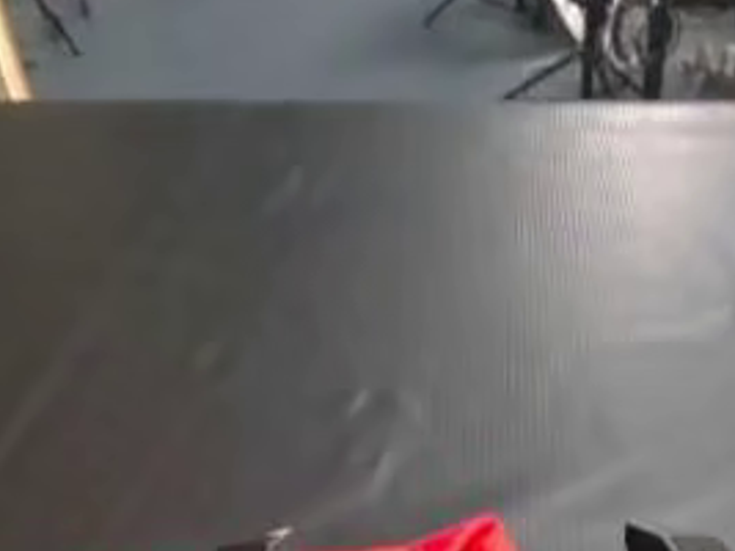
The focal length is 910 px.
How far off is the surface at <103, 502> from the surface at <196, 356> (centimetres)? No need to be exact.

approximately 7 centimetres

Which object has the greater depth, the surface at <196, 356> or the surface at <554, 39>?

the surface at <554, 39>

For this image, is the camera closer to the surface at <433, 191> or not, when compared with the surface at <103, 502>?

no

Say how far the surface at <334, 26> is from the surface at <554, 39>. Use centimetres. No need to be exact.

approximately 79 centimetres

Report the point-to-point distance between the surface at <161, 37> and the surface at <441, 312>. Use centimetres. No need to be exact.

approximately 318 centimetres

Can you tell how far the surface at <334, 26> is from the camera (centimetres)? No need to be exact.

approximately 326 centimetres

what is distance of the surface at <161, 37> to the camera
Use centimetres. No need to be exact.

approximately 331 centimetres

